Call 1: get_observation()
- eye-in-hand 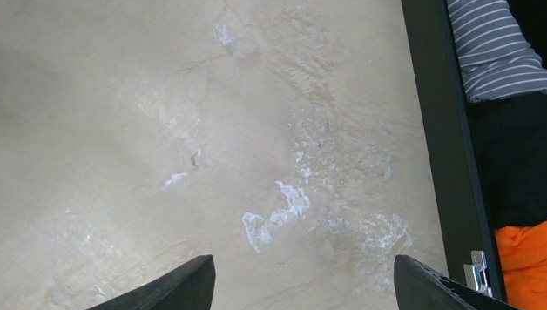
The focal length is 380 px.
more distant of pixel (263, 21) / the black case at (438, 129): Pixel (263, 21).
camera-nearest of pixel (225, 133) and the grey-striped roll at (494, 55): The grey-striped roll at (494, 55).
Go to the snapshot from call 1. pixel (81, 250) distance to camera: 31.8 cm.
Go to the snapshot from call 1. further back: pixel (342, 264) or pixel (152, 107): Pixel (152, 107).
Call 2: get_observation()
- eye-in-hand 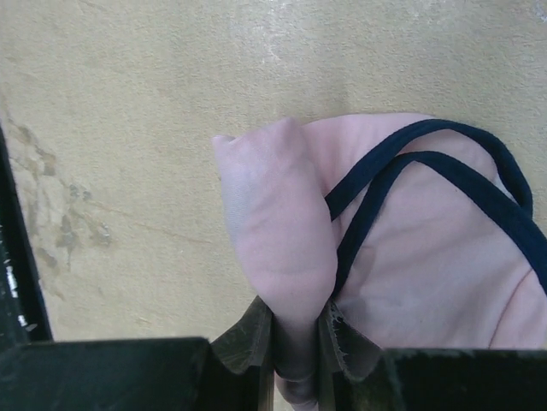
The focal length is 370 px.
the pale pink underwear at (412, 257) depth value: 12.5 cm.
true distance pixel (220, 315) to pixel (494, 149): 13.3 cm.
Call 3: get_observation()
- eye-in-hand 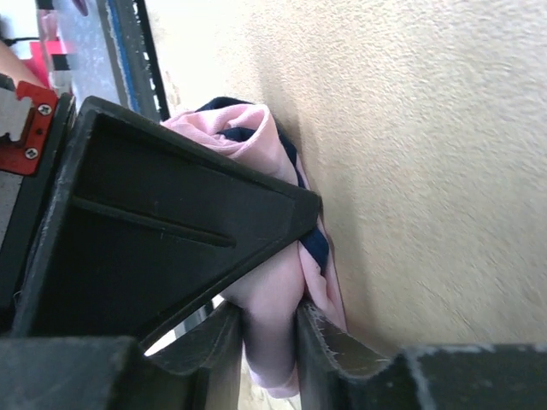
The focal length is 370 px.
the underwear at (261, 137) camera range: 11.9 cm.
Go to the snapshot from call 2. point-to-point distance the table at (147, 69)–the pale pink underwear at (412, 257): 13.1 cm.
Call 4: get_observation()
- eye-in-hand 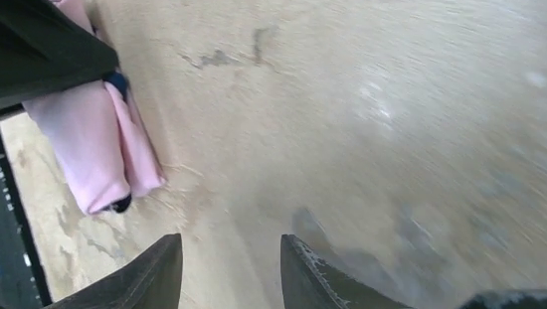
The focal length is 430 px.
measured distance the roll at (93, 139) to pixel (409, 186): 13.1 cm.
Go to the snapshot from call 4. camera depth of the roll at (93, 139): 18.4 cm.
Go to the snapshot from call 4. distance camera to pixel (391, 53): 12.8 cm.
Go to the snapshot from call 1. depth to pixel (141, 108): 33.9 cm.
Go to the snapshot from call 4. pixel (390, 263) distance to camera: 14.3 cm.
